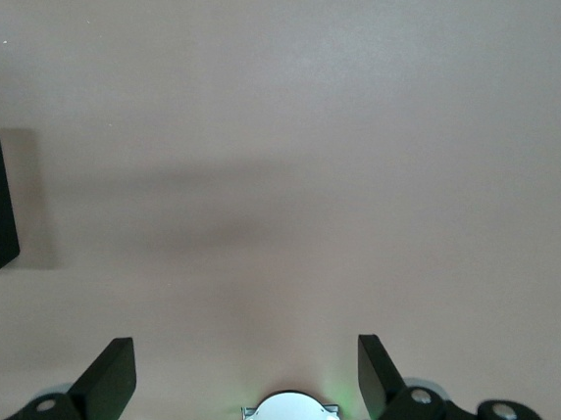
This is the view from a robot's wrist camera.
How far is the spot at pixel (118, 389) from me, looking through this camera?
Approximately 0.133 metres.

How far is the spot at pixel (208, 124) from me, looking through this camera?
Approximately 0.600 metres.

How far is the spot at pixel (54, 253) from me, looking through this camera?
Approximately 0.672 metres.

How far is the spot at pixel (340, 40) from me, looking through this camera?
Approximately 0.559 metres.

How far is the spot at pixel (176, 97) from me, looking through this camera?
Approximately 0.589 metres.

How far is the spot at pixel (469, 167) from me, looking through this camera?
Approximately 0.605 metres.

